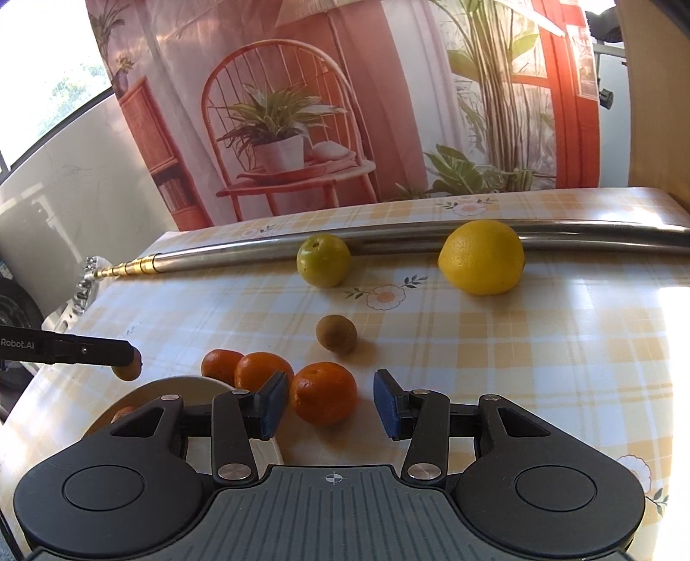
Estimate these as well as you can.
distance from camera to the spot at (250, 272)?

14 inches.

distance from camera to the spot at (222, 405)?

3 inches.

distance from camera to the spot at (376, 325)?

9 inches.

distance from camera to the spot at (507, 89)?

17 inches.

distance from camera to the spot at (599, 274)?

8 inches.

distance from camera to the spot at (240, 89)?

24 inches.

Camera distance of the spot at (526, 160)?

20 inches.

